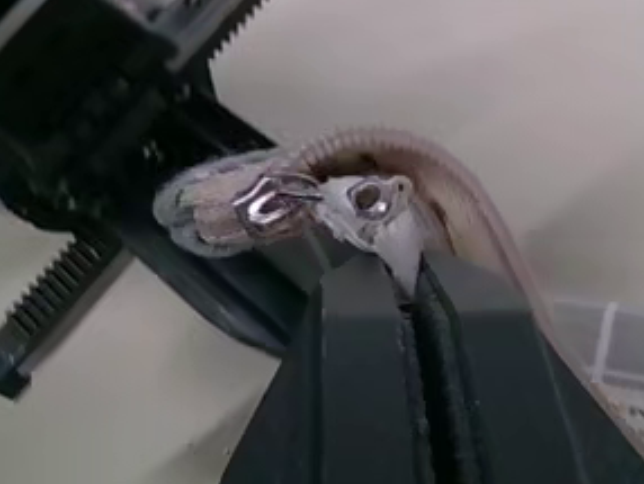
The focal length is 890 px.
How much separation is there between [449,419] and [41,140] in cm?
10.6

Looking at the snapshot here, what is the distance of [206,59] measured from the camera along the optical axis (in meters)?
0.168

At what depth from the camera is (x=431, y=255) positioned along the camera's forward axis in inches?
3.56

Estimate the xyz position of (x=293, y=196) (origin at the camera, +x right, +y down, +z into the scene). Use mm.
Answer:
(-3, -5, 101)

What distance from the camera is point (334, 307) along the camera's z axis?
7.8cm

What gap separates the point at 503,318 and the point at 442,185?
0.032 m

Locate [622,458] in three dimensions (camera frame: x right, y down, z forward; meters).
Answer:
(0.022, 0.016, 0.066)

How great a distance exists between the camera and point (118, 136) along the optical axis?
6.16 inches

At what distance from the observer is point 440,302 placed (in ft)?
0.265

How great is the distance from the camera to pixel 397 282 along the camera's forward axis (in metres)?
0.087

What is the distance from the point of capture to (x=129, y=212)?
16.3 cm

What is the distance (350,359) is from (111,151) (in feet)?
0.319

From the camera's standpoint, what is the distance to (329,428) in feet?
0.215

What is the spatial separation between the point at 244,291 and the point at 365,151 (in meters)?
0.049

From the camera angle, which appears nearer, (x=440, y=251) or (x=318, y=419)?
(x=318, y=419)

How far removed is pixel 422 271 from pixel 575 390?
23mm

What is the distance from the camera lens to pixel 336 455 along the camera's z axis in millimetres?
64

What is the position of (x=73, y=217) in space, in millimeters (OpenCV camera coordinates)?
(-47, -5, 169)
